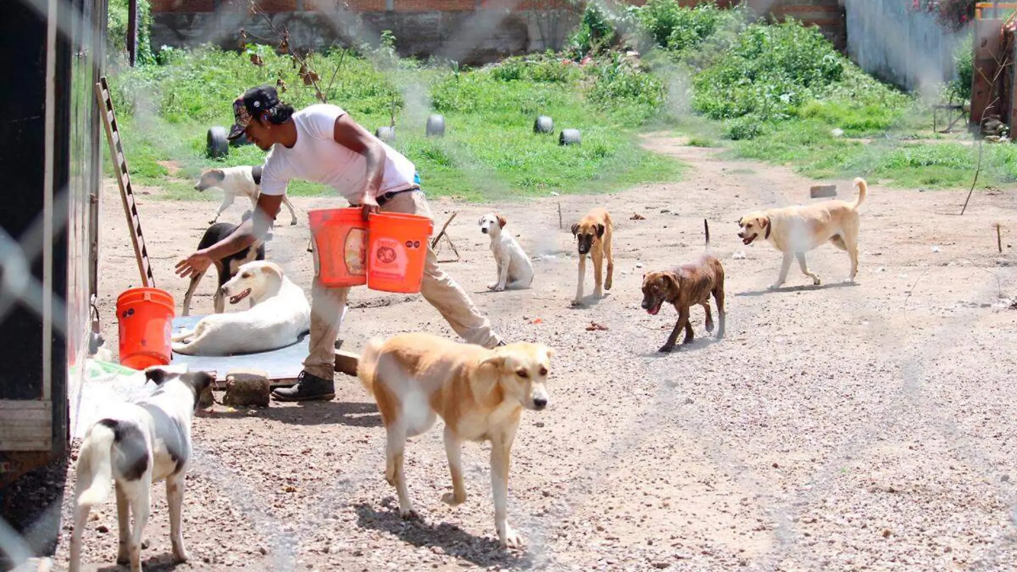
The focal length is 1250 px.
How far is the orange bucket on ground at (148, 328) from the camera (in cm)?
466.0
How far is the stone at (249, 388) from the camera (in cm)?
504.3
